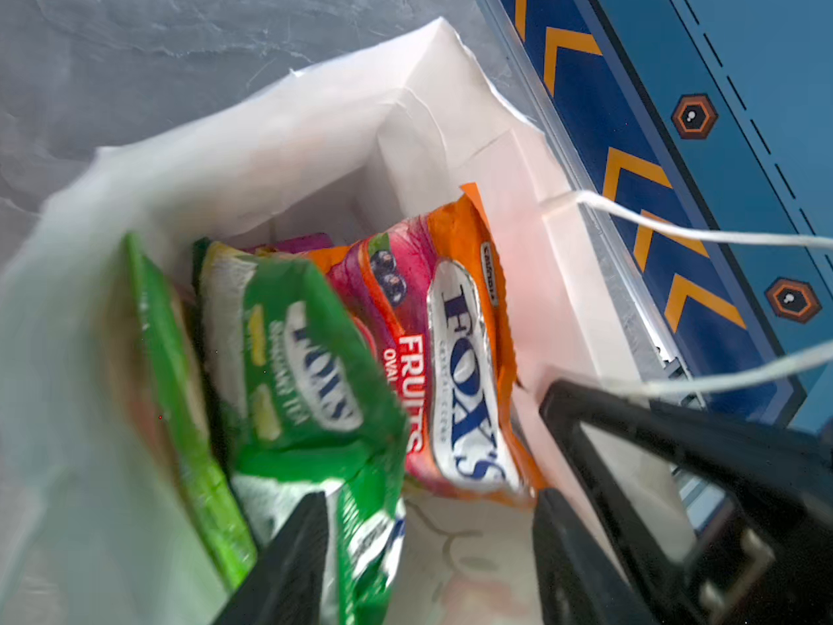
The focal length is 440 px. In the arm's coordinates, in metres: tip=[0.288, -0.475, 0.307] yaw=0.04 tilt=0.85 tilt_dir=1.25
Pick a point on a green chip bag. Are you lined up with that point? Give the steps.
Green chip bag: at (314, 420)
Spot straight below the gripper: (369, 486)
Offset right in the image ≈ -0.018 m
Offset up in the image ≈ 0.019 m
Image right, in the arm's axes = (cos(yaw), sin(yaw)) = (cos(0.04), sin(0.04)) = (0.999, 0.040)
Image up, in the arm's axes = (-sin(yaw), cos(yaw)) = (-0.040, 0.999)
Move = offset right × image right + offset up × image up = -0.018 × (0.999, 0.040) + 0.019 × (-0.040, 0.999) = (-0.019, 0.018) m
Target = tip + move = (0.288, -0.475) + (-0.019, 0.018) = (0.269, -0.457) m
Length of the move = √((-0.019)² + 0.018²) = 0.026 m
Lined up (within 0.02 m)? 0.026 ≥ 0.02, so no
